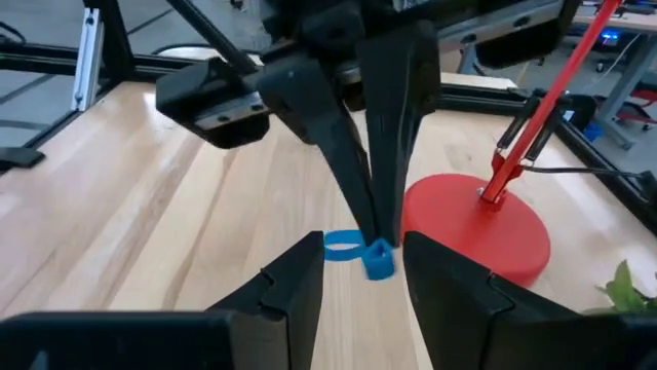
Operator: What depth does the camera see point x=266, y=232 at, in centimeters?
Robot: 32.2 cm.
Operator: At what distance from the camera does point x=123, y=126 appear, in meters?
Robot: 0.439 m.
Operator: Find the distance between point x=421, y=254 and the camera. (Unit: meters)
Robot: 0.088 m.
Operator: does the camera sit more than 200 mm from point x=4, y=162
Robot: Yes.
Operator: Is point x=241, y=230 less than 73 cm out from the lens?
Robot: Yes.
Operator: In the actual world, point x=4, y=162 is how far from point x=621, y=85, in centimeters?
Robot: 312.3 cm.
